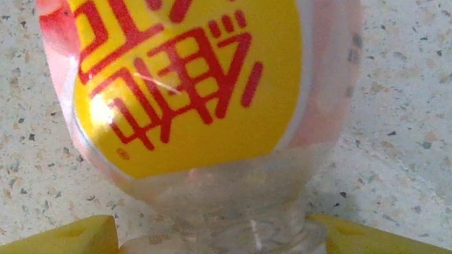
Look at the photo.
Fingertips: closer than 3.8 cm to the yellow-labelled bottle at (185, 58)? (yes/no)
No
